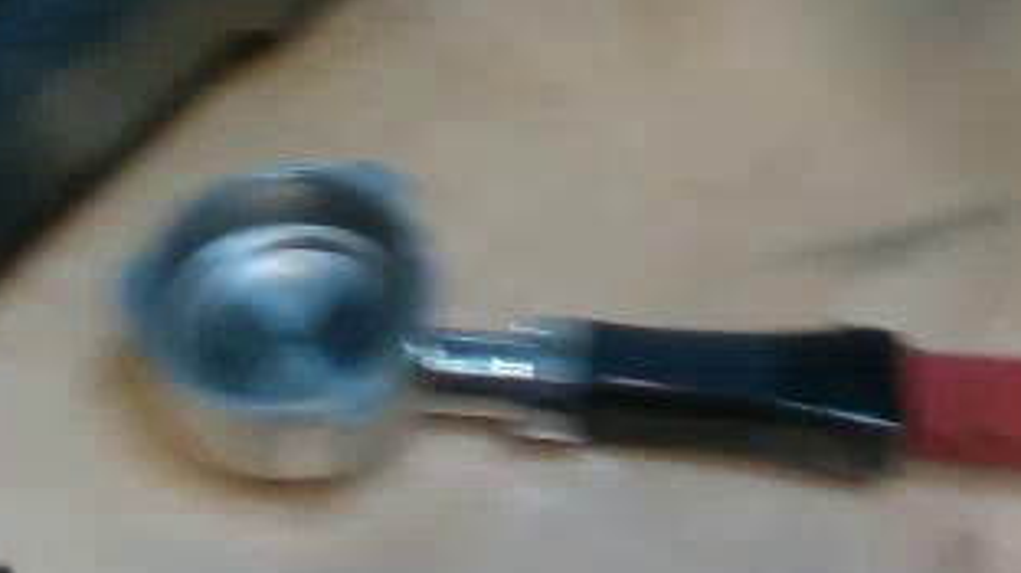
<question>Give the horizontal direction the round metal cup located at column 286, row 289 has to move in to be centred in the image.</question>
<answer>right</answer>
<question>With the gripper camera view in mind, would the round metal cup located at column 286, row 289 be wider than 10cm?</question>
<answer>no</answer>
